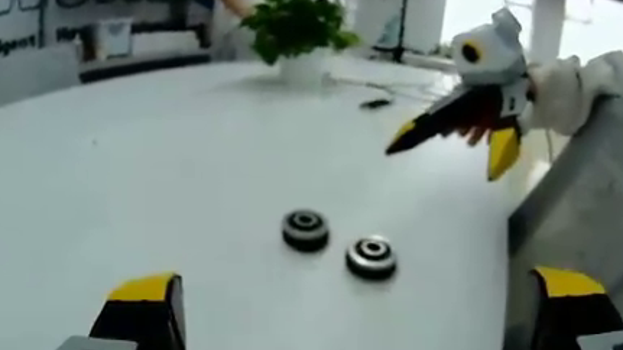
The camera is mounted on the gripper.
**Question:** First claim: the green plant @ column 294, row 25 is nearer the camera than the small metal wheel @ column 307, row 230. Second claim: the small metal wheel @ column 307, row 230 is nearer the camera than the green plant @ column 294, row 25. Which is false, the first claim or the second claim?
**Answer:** the first claim

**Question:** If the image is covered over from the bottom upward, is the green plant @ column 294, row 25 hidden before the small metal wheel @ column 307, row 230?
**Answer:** no

